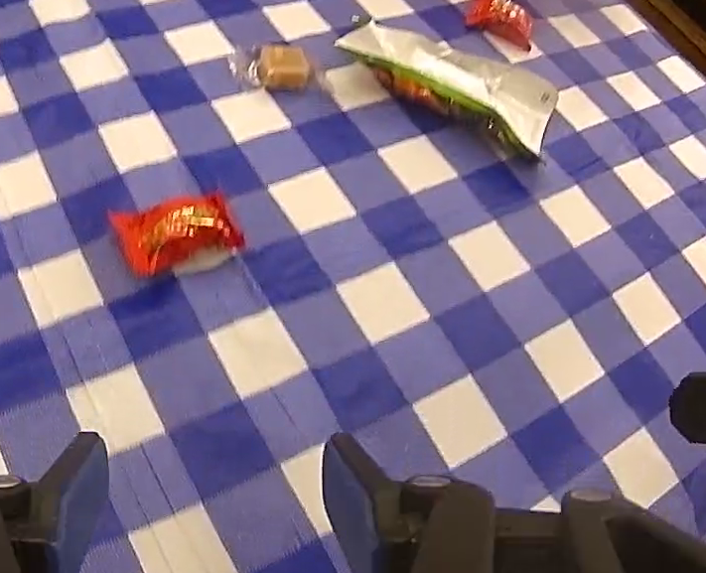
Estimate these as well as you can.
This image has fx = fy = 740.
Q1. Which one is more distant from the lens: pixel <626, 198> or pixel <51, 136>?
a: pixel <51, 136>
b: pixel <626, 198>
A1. b

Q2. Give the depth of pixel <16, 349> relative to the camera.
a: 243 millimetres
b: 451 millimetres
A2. a

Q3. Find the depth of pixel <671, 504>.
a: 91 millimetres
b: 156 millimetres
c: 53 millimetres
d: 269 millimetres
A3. d

